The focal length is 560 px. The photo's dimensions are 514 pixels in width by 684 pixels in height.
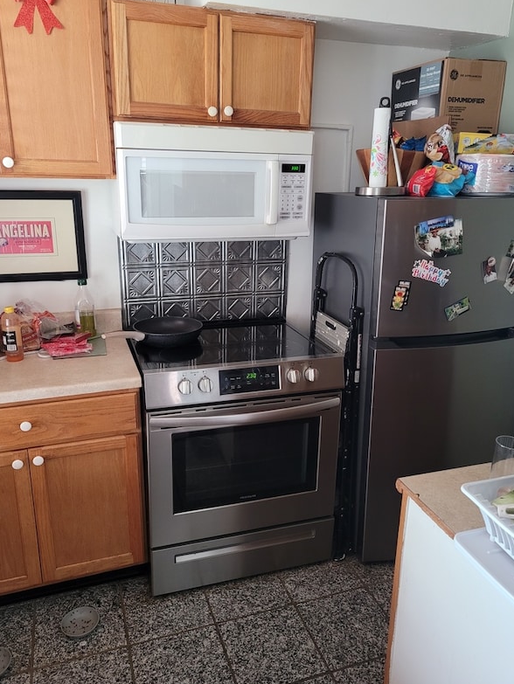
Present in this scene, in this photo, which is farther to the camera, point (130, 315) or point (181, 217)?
point (130, 315)

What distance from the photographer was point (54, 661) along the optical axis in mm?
1906

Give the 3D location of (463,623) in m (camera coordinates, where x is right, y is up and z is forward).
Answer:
(0.44, -0.60, 1.20)

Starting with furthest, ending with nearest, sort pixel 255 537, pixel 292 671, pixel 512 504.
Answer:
pixel 255 537
pixel 292 671
pixel 512 504

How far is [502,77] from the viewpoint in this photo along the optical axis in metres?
2.38

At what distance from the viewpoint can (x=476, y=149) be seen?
87.2 inches

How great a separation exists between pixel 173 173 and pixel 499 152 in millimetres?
1280

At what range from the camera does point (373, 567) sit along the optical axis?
2.40 m

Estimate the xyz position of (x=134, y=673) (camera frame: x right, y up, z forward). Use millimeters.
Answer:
(-407, -1102, 1866)

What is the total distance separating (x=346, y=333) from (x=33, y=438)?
123 centimetres

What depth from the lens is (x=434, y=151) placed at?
7.09ft

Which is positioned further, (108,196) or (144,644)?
(108,196)

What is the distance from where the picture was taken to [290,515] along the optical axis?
231 centimetres

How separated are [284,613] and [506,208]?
68.9 inches

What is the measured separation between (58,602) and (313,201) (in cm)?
199

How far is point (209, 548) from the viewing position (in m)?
2.22

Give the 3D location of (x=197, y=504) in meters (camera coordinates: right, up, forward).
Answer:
(-0.23, -0.62, 2.16)

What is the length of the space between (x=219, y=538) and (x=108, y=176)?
1452 mm

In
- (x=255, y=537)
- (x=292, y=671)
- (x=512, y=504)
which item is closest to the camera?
(x=512, y=504)

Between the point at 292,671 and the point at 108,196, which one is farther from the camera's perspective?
the point at 108,196

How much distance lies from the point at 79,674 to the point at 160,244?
1.64 meters

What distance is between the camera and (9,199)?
2.23 m

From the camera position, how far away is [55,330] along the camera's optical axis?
230 centimetres
